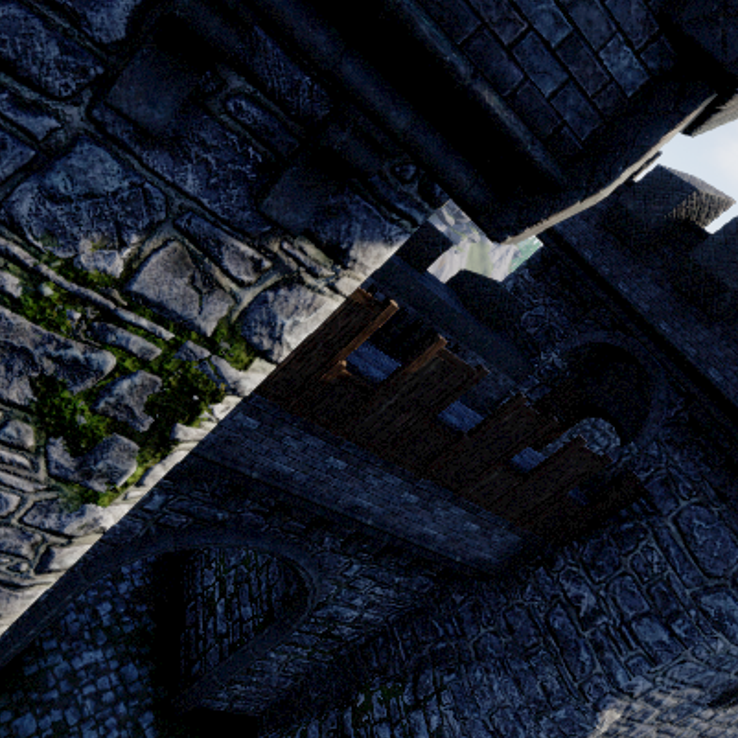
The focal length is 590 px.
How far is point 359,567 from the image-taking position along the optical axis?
13.3 m

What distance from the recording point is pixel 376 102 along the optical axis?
284cm

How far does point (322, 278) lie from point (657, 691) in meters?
11.6

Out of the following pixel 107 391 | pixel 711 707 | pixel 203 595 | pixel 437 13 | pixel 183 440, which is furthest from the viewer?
pixel 203 595

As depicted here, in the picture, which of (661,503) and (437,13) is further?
(661,503)

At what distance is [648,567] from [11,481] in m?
11.2

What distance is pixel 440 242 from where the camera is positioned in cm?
1266

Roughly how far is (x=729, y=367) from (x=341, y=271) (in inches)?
415

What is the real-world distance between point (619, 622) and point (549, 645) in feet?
4.86

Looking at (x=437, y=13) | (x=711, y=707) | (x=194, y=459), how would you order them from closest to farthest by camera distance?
1. (x=437, y=13)
2. (x=194, y=459)
3. (x=711, y=707)

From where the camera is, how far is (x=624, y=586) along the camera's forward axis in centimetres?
1219

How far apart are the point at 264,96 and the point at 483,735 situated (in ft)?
43.3

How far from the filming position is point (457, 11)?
259 centimetres

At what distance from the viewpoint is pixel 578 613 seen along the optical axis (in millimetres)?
12563

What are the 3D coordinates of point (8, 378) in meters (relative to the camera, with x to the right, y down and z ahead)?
(-2.50, 0.05, 3.90)

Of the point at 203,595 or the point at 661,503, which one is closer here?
the point at 661,503

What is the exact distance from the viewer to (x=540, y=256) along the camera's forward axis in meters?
16.8

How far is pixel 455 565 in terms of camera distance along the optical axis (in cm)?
1336

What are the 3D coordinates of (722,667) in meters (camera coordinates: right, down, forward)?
(6.27, 5.24, 11.97)

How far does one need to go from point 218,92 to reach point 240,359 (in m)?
1.94

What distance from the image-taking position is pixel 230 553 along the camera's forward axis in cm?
1684

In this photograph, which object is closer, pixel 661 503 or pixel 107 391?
pixel 107 391

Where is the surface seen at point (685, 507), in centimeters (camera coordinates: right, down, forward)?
(584, 247, 1198)
